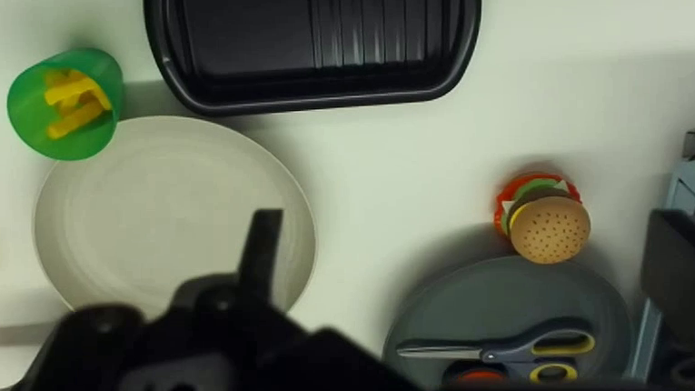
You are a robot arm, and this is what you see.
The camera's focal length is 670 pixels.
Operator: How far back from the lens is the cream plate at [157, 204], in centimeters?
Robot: Approx. 60.6 cm.
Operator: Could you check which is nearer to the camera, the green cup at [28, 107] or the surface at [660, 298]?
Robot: The surface at [660, 298].
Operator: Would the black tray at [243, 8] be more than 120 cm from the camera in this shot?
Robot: No.
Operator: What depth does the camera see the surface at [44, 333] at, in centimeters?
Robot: Approx. 68.0 cm.
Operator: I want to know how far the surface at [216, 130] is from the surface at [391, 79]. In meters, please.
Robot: Approx. 0.152 m.
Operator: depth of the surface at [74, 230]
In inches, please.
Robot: Approx. 24.1 in.
